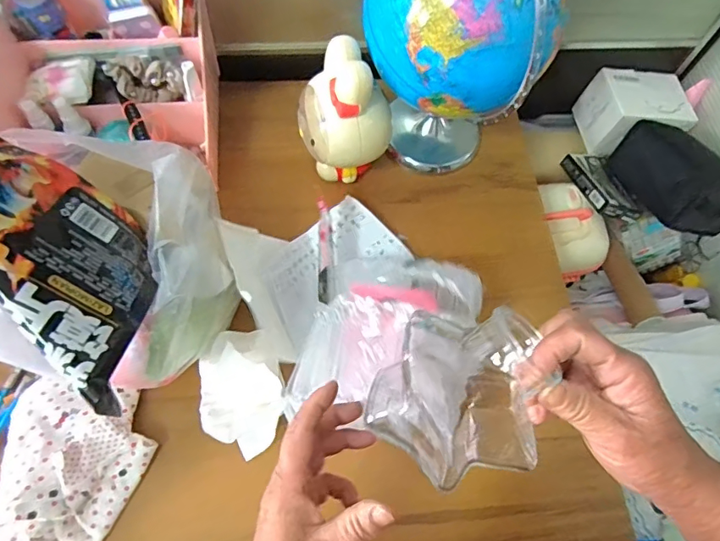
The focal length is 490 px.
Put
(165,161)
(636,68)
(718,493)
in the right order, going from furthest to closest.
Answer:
1. (636,68)
2. (165,161)
3. (718,493)

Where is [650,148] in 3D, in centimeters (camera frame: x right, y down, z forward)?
(46.0, -19.2, 78.0)

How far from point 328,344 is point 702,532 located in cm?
33.3

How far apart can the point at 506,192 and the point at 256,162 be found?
0.344 m

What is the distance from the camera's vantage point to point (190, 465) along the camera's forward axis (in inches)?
21.40

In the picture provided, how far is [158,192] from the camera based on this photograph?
0.446 meters

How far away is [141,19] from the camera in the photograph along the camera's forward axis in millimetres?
613

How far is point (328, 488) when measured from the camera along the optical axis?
37.2cm

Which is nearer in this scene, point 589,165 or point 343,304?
point 343,304

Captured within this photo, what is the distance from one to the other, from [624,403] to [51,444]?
521mm

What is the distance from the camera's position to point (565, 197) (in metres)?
0.834

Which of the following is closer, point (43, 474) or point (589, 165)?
point (43, 474)

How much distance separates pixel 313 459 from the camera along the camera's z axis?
368 mm

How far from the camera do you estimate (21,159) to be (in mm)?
420

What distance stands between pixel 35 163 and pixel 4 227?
0.077 meters

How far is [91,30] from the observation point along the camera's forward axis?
2.140ft

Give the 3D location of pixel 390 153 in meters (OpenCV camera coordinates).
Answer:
(0.045, -0.168, 0.712)

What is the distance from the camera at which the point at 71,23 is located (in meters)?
0.637

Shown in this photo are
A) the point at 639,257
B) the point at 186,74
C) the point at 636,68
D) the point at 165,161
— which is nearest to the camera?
the point at 165,161

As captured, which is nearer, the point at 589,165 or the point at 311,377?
the point at 311,377

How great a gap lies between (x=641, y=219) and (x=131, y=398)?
84.0 cm

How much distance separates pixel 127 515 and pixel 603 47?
0.945 m

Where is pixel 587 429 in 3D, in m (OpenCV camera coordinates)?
(0.137, 0.095, 0.297)
